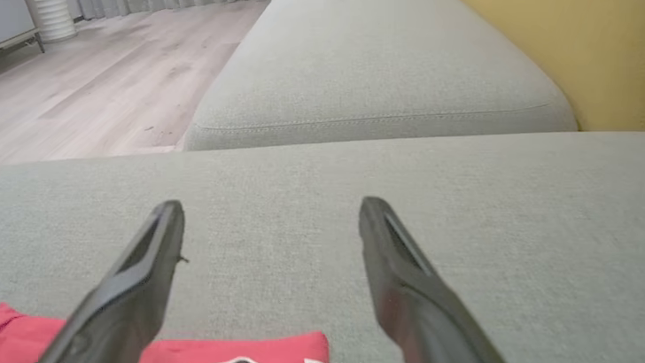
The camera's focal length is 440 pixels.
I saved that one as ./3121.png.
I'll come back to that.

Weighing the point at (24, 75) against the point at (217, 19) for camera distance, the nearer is the point at (24, 75).
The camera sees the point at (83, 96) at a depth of 183 cm.
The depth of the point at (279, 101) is 64 cm.
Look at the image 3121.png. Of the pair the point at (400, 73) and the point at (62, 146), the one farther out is the point at (62, 146).
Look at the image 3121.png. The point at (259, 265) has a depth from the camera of 29 cm.
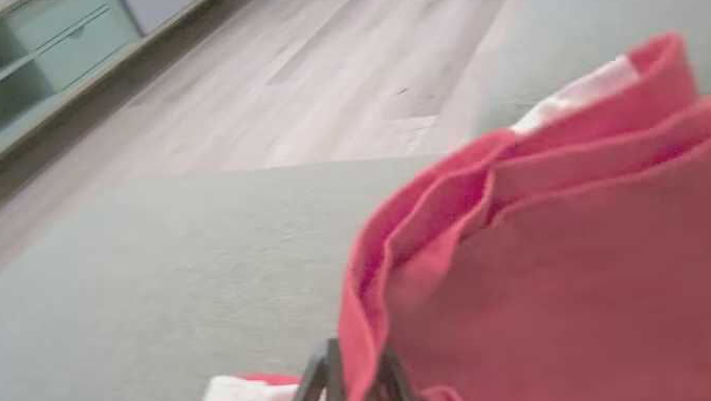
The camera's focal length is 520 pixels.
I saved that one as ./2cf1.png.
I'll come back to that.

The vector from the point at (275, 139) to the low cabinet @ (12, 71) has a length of 116 cm.
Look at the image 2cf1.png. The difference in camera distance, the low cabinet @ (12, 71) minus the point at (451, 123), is 73 cm.
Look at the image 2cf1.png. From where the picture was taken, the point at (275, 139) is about 150 cm away.
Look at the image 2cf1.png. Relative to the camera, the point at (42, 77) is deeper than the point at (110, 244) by 150 cm.
